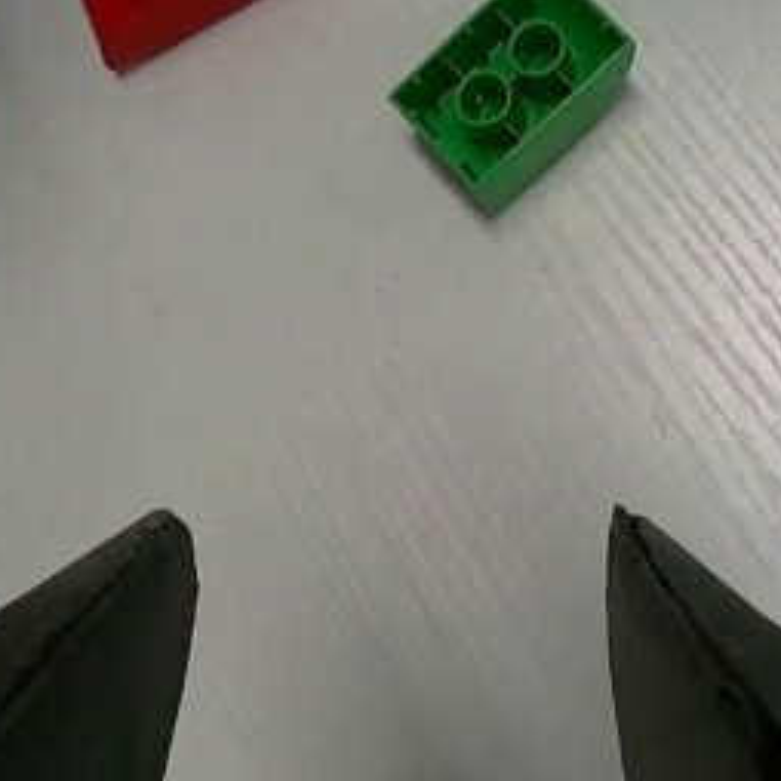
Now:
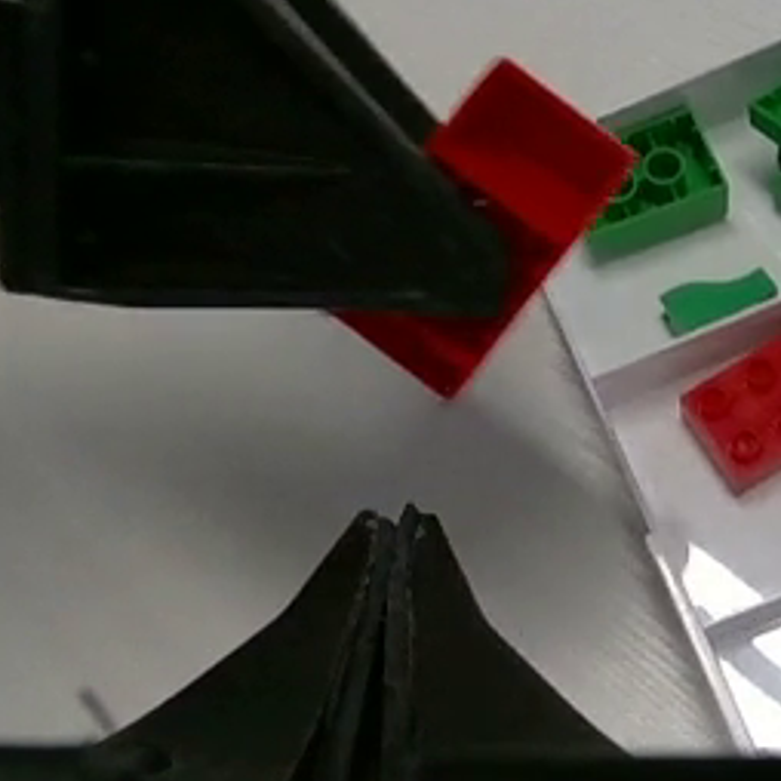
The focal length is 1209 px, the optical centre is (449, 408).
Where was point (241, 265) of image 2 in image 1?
moved
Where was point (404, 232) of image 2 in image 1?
moved
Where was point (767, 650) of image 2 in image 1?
out of view
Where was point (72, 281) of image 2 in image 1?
moved
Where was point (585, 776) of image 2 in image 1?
on the gripper
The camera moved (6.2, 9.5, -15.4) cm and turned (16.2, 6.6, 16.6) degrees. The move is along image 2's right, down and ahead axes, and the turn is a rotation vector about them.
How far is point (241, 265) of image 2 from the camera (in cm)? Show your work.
Same point in image 1: it moved, so can't triangulate
Estimated depth: about 21.0 cm
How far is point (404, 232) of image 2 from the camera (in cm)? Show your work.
Same point in image 1: it moved, so can't triangulate
Estimated depth: about 21.1 cm
